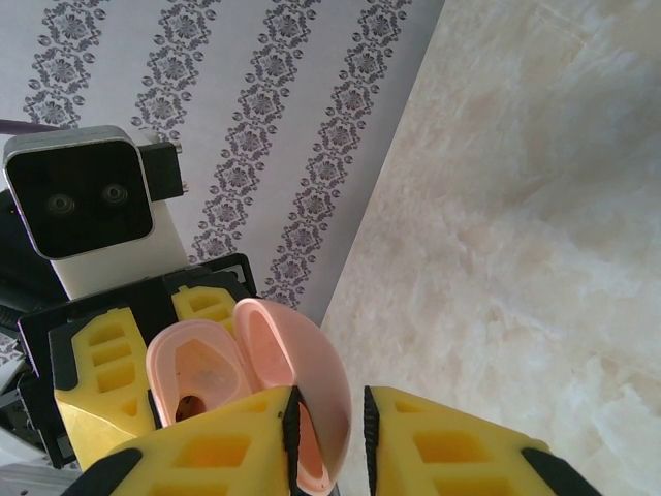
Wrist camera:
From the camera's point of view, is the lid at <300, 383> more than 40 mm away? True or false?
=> true
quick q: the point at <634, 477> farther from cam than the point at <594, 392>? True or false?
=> false
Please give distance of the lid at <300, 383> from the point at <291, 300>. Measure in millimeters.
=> About 630 mm.
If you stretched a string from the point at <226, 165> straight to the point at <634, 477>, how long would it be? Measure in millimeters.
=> Close to 597 mm.
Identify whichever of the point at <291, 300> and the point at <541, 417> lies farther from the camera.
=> I think the point at <291, 300>.
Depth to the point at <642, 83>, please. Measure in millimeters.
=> Looks like 240 mm.
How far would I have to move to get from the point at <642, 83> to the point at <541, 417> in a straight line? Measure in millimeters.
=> Approximately 208 mm.
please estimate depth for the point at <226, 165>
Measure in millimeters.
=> The point at <226, 165> sits about 639 mm away.
